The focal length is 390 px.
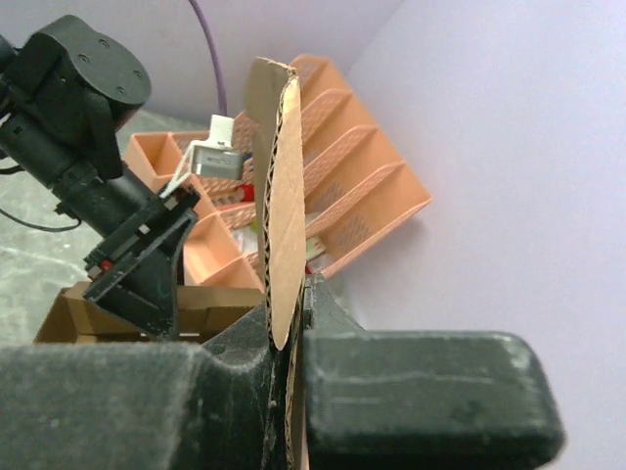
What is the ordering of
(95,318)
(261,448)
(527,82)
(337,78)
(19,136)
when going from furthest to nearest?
(337,78)
(527,82)
(95,318)
(19,136)
(261,448)

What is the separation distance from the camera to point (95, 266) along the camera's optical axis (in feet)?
0.969

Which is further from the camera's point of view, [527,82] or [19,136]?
[527,82]

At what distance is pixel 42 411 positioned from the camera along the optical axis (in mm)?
30

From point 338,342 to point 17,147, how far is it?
0.337m

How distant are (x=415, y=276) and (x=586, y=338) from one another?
28.0cm

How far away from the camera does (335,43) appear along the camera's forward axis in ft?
2.596

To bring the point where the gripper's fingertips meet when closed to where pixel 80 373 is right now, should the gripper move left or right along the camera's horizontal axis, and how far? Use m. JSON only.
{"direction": "left", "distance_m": 0.017}

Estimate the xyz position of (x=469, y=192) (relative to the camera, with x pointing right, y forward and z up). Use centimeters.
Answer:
(24.7, 63.8, 6.6)

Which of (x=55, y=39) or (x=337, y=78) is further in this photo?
(x=337, y=78)

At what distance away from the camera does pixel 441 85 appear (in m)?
0.687

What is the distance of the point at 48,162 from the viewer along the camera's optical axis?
11.11 inches

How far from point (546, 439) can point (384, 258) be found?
0.750 m

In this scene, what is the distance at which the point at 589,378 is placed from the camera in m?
0.490

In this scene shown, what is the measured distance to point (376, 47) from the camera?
0.814 m

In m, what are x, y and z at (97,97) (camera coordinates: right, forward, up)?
(-0.145, 0.247, 0.087)

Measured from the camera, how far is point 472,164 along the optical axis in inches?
24.97

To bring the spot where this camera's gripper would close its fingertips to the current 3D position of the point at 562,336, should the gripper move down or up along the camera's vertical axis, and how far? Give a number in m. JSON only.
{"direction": "down", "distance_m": 0.124}

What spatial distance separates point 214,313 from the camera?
367 mm

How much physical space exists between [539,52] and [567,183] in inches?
7.94

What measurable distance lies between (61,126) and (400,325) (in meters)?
0.624

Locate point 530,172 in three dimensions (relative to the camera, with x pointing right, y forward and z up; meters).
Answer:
(0.310, 0.562, 0.088)

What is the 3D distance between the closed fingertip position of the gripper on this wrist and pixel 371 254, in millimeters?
657

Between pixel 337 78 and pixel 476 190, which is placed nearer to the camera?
pixel 476 190

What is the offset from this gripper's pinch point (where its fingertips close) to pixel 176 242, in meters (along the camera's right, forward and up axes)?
(-0.109, 0.150, 0.009)

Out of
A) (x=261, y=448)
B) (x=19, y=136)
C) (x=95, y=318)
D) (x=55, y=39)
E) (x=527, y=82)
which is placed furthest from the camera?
(x=527, y=82)

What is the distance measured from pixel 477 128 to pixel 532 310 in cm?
29.9
